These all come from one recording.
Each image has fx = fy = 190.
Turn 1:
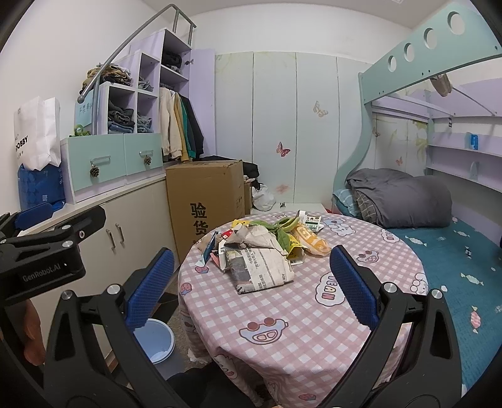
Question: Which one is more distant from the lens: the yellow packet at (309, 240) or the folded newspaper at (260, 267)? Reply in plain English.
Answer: Comparing the folded newspaper at (260, 267) and the yellow packet at (309, 240), the more distant object is the yellow packet.

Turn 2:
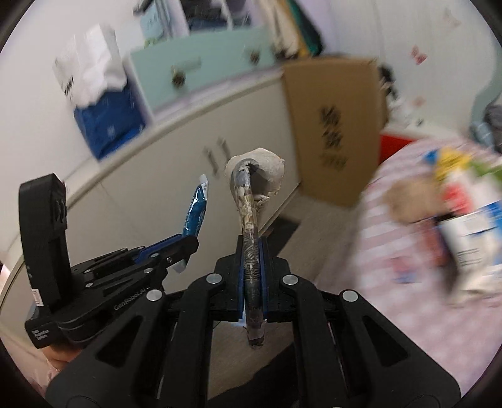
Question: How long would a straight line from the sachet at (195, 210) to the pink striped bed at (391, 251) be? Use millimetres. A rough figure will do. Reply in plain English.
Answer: Taking depth into account, the sachet at (195, 210) and the pink striped bed at (391, 251) are 195 mm apart.

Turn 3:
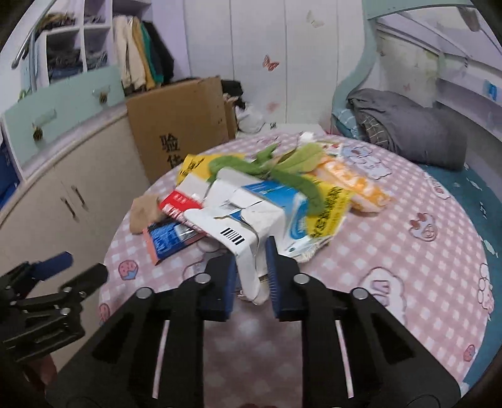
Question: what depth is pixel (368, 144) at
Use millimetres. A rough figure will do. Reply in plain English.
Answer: From the look of it, pixel (368, 144) is 376 mm from the camera.

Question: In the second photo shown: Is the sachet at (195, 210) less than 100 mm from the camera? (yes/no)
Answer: no

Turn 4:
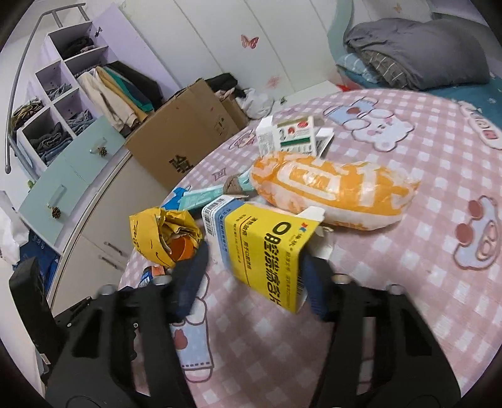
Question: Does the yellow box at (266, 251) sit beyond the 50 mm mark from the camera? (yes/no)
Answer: yes

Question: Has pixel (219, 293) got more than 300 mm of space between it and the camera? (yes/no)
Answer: no

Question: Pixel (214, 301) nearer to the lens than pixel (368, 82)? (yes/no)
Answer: yes

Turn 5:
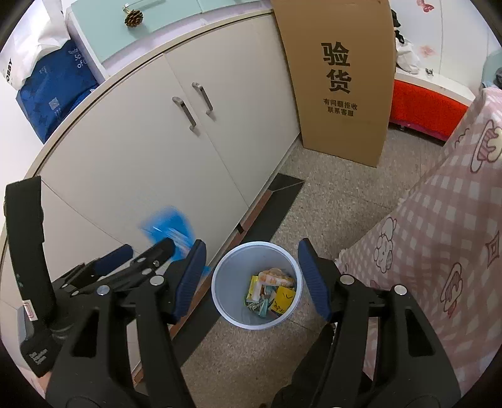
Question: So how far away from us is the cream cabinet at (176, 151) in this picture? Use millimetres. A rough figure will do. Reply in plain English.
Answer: In camera coordinates, the cream cabinet at (176, 151) has a depth of 457 mm.

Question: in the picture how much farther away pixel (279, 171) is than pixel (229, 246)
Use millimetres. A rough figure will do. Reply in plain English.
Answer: The distance from the camera to pixel (279, 171) minus the distance to pixel (229, 246) comes out to 197 mm.

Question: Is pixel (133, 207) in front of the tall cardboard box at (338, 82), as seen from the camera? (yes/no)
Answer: yes

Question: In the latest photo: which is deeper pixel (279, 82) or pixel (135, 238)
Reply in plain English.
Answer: Of pixel (279, 82) and pixel (135, 238), the more distant from the viewpoint is pixel (279, 82).

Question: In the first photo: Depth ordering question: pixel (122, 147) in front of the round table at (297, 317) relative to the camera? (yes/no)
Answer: no

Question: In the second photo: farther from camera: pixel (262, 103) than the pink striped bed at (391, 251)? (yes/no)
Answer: yes

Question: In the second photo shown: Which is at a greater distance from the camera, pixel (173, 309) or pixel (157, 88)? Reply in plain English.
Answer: Of the pair pixel (173, 309) and pixel (157, 88), the one farther out is pixel (157, 88).

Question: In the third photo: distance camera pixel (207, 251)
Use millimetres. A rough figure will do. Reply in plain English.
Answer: From where the picture was taken, pixel (207, 251) is about 192 mm away.

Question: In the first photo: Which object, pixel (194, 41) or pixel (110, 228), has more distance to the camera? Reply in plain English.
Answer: For pixel (194, 41) versus pixel (110, 228), the deeper object is pixel (194, 41).

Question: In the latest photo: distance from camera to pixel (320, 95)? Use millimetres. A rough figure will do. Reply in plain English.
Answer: Pixel (320, 95) sits 725 mm from the camera.

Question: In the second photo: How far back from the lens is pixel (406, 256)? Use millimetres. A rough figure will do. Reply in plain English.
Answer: Seen from the camera, pixel (406, 256) lies at a depth of 136 mm.

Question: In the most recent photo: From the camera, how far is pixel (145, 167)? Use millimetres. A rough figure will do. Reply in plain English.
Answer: Pixel (145, 167) has a depth from the camera of 401 mm.

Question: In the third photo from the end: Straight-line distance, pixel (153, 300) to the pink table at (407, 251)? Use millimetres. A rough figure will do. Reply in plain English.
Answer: The pink table at (407, 251) lies at a distance from pixel (153, 300) of about 237 mm.

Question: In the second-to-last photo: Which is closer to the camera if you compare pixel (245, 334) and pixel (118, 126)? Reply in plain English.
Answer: Of pixel (245, 334) and pixel (118, 126), nearest the camera position is pixel (245, 334).

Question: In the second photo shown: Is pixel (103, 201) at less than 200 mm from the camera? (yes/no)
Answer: no

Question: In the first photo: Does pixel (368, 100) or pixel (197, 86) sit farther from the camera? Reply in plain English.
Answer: In terms of distance to the camera, between pixel (368, 100) and pixel (197, 86) the larger belongs to pixel (197, 86).

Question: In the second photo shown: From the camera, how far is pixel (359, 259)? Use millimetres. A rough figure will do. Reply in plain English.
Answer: The picture puts pixel (359, 259) at a depth of 153 mm.

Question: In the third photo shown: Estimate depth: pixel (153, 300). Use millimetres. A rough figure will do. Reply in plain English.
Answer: The distance from the camera to pixel (153, 300) is 63 mm.

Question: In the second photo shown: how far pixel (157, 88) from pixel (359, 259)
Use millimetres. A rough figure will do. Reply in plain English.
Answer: A straight line from pixel (157, 88) to pixel (359, 259) would be 699 mm long.

